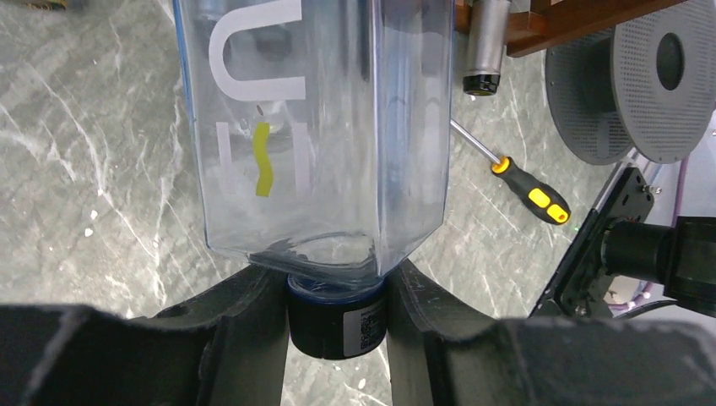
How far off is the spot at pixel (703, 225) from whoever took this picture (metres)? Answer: 0.329
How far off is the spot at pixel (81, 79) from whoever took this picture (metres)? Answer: 0.203
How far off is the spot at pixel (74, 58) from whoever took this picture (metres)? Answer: 0.201
